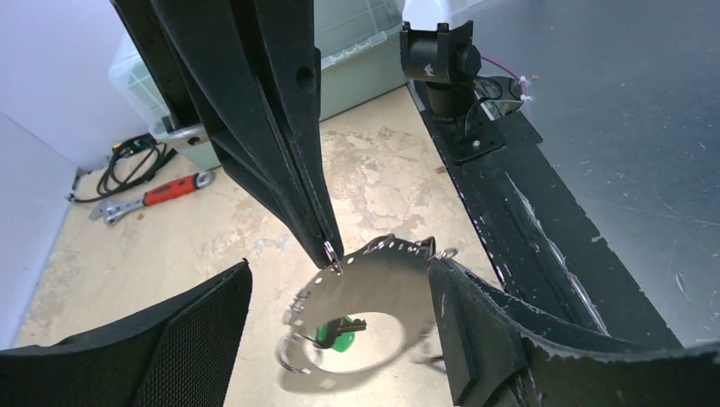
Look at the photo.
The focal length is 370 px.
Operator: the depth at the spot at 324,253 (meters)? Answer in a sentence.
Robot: The spot at 324,253 sits 0.165 m from the camera.
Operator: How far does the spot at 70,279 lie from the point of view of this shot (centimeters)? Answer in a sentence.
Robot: Looking through the camera, the spot at 70,279 is about 60.3 cm away.
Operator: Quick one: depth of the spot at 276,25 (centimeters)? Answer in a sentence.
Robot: Along the camera's viewing axis, the spot at 276,25 is 12.5 cm out.
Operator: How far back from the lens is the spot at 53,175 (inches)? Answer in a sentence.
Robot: The z-distance from the camera to the spot at 53,175 is 29.8 in.
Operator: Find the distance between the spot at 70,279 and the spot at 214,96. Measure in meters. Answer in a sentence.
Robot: The distance from the spot at 70,279 to the spot at 214,96 is 0.670 m.
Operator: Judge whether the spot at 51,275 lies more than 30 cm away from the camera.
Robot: Yes
